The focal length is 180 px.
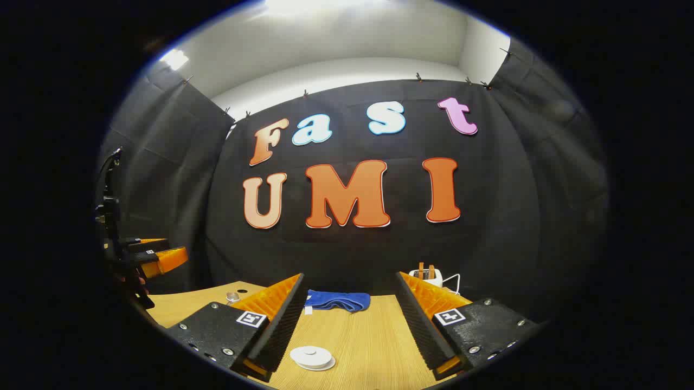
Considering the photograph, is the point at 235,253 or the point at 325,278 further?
the point at 235,253

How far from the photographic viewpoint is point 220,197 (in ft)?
2.695

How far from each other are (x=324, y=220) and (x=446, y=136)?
2.213 ft

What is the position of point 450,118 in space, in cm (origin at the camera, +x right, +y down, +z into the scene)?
(49.6, -45.4, 64.9)

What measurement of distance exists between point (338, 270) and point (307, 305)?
211 millimetres

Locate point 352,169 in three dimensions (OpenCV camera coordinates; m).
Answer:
(0.015, -0.142, 0.693)

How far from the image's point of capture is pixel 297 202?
2.341 feet

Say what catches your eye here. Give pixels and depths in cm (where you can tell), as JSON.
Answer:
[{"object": "blue cloth", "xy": [337, 300], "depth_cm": 52.8}, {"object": "toaster", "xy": [434, 281]}]

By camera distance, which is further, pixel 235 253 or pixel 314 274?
pixel 235 253

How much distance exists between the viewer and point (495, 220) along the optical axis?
520 millimetres

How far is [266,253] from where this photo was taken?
69.8 cm

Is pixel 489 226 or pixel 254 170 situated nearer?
pixel 489 226

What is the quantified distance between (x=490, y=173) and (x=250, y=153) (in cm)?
125.6

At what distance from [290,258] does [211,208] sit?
0.662 meters

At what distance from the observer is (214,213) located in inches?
31.54

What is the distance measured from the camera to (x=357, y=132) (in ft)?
2.448

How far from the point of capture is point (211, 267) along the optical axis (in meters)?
0.730

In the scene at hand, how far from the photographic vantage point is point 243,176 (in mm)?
826
